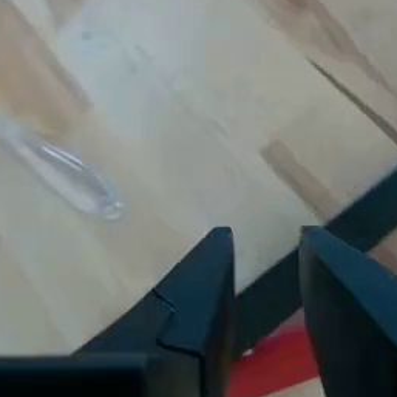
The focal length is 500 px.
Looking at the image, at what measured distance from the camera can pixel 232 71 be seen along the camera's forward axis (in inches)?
8.92

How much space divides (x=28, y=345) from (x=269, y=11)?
0.654 ft

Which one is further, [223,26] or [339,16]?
[223,26]

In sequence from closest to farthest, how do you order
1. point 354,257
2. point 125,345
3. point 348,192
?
point 125,345
point 354,257
point 348,192

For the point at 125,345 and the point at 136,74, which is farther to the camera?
the point at 136,74

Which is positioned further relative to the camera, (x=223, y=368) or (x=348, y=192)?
(x=348, y=192)

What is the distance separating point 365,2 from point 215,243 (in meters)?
0.16

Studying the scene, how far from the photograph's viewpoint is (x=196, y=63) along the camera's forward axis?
23.4 centimetres

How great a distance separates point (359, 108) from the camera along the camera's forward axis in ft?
0.67

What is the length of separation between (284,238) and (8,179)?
0.500ft

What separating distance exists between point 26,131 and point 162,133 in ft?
0.27

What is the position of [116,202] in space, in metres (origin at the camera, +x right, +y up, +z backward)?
(-0.039, -0.002, -0.246)

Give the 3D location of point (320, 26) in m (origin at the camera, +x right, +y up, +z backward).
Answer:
(0.053, 0.075, -0.212)

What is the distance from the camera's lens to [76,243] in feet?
0.83

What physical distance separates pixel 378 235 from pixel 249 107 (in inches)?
3.18

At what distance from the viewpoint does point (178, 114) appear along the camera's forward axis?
236 mm

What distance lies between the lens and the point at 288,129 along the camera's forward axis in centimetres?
21.5

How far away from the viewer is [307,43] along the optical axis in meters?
0.21

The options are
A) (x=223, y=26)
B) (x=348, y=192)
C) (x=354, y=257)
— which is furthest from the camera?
(x=223, y=26)

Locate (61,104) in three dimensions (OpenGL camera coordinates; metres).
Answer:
(-0.071, 0.049, -0.264)

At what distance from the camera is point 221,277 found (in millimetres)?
81

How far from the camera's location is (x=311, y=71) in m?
0.21

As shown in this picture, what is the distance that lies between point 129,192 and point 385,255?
12.0 centimetres
